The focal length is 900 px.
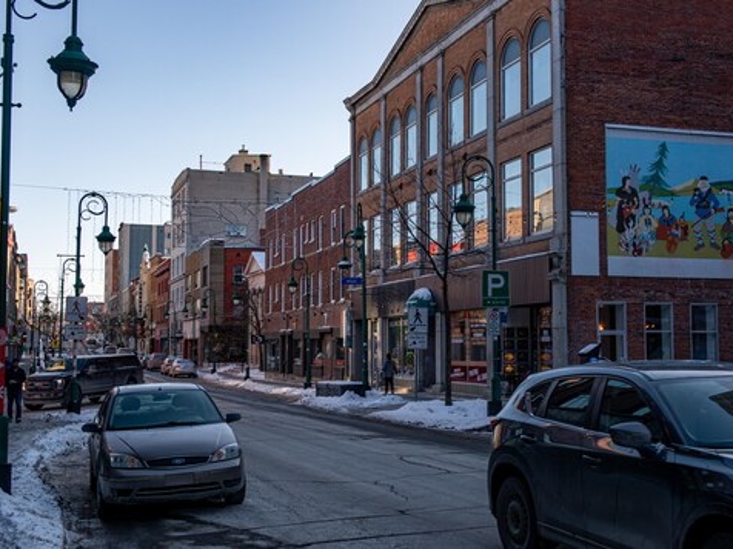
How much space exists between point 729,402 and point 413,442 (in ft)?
45.9

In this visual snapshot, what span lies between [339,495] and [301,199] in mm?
45853

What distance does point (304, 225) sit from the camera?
2202 inches

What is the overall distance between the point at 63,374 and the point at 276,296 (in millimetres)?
30034

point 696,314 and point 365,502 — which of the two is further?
point 696,314

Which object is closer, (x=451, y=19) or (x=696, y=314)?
(x=696, y=314)

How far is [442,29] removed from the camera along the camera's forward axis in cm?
3639

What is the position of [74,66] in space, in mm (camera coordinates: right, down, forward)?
(-3726, -2656, 11523)

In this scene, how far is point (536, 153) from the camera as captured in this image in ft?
96.4

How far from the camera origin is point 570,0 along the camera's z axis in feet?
90.8

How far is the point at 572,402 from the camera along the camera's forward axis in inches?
291

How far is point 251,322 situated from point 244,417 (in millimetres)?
43364

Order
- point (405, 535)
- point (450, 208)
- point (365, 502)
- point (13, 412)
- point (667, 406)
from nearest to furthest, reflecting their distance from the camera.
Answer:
point (667, 406)
point (405, 535)
point (365, 502)
point (13, 412)
point (450, 208)

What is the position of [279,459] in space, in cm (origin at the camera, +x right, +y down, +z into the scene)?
(-157, 335, 1627)

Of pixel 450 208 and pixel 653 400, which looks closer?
pixel 653 400

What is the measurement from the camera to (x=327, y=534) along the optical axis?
9.38 meters

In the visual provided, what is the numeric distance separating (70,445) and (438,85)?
2268 cm

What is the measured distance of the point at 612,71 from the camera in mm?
27927

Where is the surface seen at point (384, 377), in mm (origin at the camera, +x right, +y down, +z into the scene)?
(737, 4272, 37118)

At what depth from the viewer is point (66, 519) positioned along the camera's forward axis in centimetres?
1070

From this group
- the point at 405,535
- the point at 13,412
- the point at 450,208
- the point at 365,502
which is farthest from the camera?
the point at 450,208

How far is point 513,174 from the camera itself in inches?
1211

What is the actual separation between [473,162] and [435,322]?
706 centimetres
